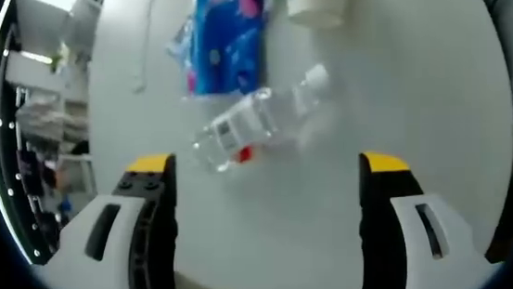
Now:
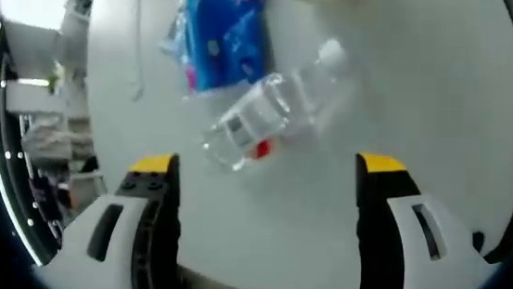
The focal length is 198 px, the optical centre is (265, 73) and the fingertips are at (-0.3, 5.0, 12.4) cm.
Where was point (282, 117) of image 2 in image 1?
[265, 128]
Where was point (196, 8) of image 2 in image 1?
[203, 19]
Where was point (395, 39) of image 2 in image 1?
[382, 68]
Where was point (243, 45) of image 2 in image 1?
[242, 59]
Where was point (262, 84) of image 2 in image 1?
[253, 96]
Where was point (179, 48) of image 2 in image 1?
[184, 53]
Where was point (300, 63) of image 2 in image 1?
[291, 80]
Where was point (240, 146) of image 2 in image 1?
[226, 149]
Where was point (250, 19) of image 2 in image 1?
[251, 36]
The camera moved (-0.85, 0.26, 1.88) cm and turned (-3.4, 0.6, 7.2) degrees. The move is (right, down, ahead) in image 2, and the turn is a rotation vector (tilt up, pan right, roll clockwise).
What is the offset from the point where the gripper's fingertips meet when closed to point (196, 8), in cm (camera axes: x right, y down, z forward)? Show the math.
In image 1: (203, 19)
Lens distortion: small
Corrected for the turn = (203, 19) rotated by (3.4, -0.6, -7.2) degrees = (192, 15)
Shift in y = 15 - 8 = 7 px, too small to triangulate
Depth by eye ≈ 19.0 cm
Right of the camera ≈ -7.2 cm
Down from the camera ≈ -6.8 cm
From the fingertips = (right, down, depth) - fingertips = (-7.2, -6.8, 19.0) - (-0.3, 5.0, 12.4) = (-6.9, -11.8, 6.6) cm
If I closed now, would that point be between the fingertips? no
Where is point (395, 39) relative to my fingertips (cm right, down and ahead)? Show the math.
In image 1: (382, 68)
Lens distortion: too large to triangulate
Depth by eye ≈ 14.9 cm
Right of the camera ≈ 11.8 cm
Down from the camera ≈ -3.1 cm
From the fingertips = (right, down, depth) - fingertips = (11.8, -3.1, 14.9) - (-0.3, 5.0, 12.4) = (12.1, -8.1, 2.5) cm
If I closed now, would that point be between the fingertips? no
